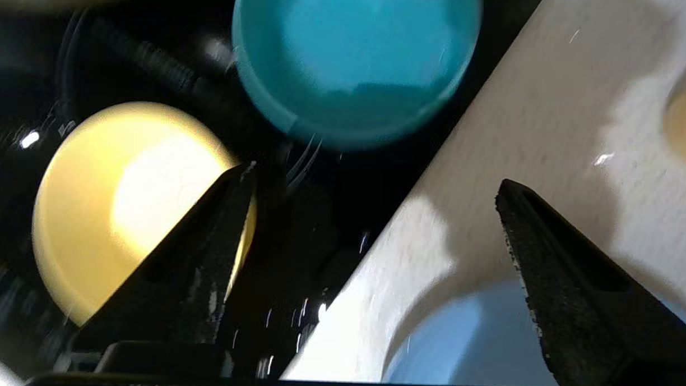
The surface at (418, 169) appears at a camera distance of 22.3 cm.
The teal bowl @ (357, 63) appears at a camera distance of 21.3 cm.
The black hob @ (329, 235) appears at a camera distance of 22.1 cm.
